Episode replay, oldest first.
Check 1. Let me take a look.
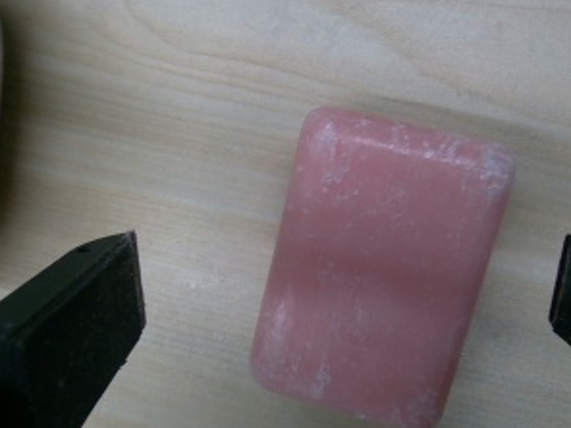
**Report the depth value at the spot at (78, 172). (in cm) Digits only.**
15.2

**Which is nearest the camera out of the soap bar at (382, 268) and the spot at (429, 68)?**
soap bar at (382, 268)

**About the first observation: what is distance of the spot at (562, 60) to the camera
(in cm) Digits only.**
11.5

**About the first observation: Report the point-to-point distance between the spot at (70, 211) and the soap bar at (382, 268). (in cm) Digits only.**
11.5

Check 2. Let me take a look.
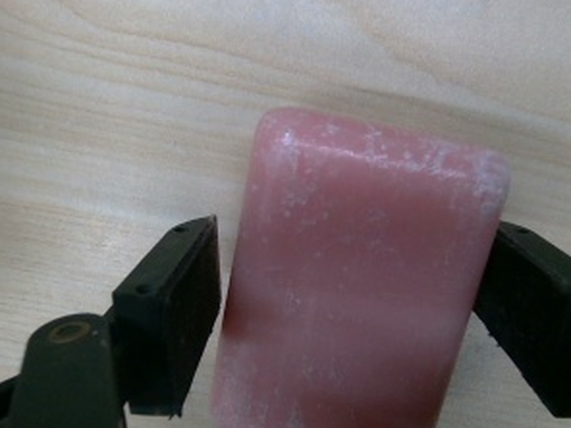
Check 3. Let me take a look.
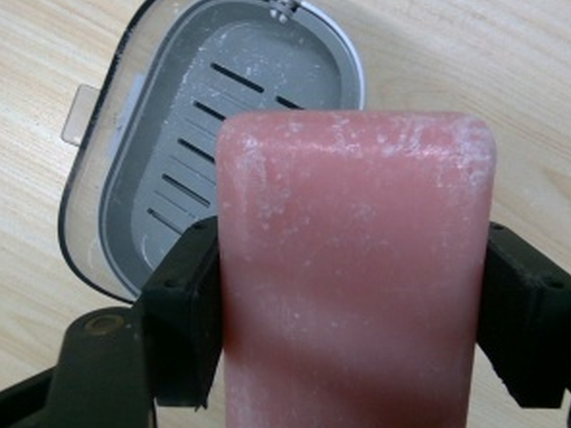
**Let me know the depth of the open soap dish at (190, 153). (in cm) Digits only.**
17.3

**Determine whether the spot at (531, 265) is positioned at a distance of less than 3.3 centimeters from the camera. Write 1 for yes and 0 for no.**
0

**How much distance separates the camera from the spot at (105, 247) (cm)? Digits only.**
17.4

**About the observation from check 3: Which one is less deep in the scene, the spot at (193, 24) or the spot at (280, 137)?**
spot at (280, 137)

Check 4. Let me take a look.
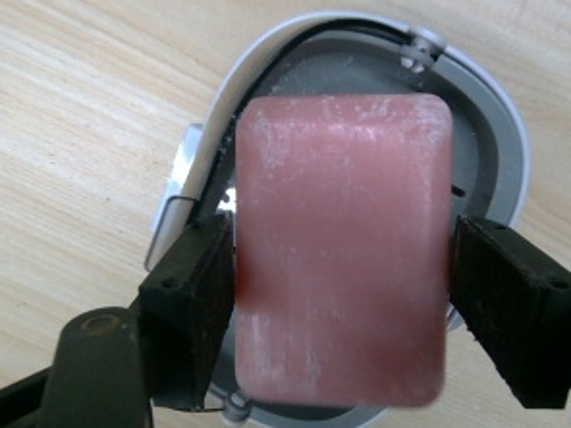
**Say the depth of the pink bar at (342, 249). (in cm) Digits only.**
7.9

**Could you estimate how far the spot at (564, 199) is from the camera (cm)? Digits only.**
15.4

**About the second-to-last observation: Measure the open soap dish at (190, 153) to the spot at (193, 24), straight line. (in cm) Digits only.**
4.9

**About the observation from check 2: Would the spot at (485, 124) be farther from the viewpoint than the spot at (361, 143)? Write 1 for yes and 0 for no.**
1

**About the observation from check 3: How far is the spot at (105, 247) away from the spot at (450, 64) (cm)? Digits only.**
16.6

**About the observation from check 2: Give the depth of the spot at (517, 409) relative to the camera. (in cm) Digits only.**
11.8

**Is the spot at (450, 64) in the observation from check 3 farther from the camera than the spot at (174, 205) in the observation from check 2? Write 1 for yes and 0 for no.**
1

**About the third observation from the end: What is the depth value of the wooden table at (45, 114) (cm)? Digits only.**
11.9

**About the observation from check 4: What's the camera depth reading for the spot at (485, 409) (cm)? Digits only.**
18.4

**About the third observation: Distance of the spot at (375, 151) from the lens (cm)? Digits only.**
7.0

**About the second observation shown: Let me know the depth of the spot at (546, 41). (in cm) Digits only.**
10.0

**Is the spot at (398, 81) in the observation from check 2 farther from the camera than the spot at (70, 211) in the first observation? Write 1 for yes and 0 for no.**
0

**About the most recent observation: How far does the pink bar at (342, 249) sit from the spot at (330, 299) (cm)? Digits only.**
1.0

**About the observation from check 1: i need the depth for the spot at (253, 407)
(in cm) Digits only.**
14.5

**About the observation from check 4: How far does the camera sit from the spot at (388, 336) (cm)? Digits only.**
8.0

